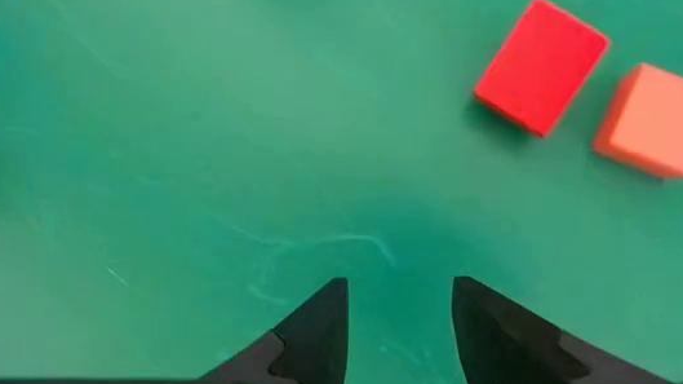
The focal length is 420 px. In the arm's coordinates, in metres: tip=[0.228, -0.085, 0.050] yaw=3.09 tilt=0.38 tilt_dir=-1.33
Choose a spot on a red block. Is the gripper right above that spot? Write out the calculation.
Red block: pixel (540, 65)
Where the gripper would land: (401, 270)
Error right in the image ≈ 0.045 m
Error up in the image ≈ 0.070 m
Image right, in the arm's axes = (cos(yaw), sin(yaw)) = (cos(3.09), sin(3.09)) = (-0.999, 0.052)
Image up, in the arm's axes = (-sin(yaw), cos(yaw)) = (-0.052, -0.999)
Move = error right × image right + error up × image up = 0.045 × (-0.999, 0.052) + 0.070 × (-0.052, -0.999) = (-0.049, -0.068) m
Target = tip + move = (0.228, -0.085) + (-0.049, -0.068) = (0.179, -0.153) m
Length of the move = √((-0.049)² + (-0.068)²) = 0.084 m
Lined up (within 0.02 m)? 0.084 ≥ 0.02, so no
